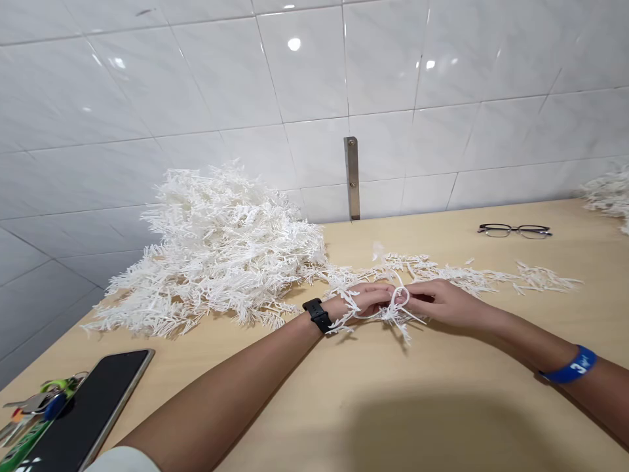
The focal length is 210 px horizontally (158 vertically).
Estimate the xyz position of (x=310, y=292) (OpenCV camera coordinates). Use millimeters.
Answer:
(-7, 150, 410)

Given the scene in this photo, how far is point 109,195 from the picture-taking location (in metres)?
0.627

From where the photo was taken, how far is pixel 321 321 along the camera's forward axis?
0.954 feet

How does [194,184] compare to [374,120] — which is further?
[374,120]

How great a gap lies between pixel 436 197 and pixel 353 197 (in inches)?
10.36

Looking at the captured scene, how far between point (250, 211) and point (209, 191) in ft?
0.261

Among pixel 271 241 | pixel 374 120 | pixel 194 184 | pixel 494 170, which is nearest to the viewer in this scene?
pixel 271 241

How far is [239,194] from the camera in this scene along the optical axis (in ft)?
1.223

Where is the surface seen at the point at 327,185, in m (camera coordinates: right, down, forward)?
(0.038, -0.192, 0.603)

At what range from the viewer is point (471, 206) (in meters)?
0.650

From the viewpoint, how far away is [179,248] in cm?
39.6

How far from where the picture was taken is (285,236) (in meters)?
0.392

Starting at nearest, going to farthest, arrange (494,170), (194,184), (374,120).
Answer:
1. (194,184)
2. (374,120)
3. (494,170)

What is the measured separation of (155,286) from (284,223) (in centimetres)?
27.7

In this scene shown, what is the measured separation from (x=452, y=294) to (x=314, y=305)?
0.193m

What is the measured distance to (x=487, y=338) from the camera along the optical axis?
24.8 cm

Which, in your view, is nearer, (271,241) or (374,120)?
(271,241)

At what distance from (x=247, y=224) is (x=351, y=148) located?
14.63 inches

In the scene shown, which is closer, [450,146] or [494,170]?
[450,146]

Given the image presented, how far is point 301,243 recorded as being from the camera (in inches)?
15.19

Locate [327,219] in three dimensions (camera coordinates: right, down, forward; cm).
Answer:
(4.6, -6.9, 67.8)

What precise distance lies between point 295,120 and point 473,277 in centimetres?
57.6

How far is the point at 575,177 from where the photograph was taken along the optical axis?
588mm
